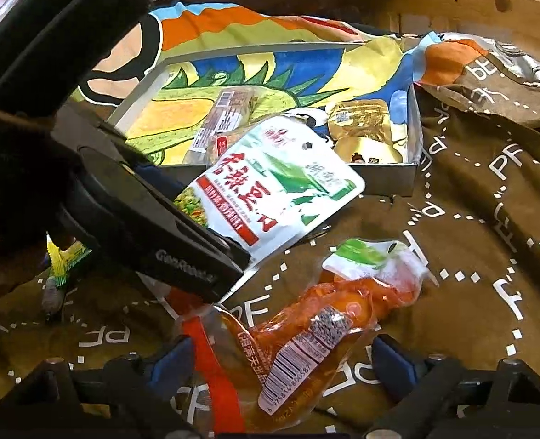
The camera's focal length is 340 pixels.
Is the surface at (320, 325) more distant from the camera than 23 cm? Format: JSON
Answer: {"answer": false}
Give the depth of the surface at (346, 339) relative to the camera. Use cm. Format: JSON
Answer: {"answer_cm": 13.7}
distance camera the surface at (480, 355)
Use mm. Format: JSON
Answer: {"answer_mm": 115}
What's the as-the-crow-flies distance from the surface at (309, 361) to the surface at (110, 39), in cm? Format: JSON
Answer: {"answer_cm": 13.9}
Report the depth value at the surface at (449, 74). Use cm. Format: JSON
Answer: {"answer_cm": 32.3}
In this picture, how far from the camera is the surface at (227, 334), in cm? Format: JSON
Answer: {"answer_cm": 14.0}
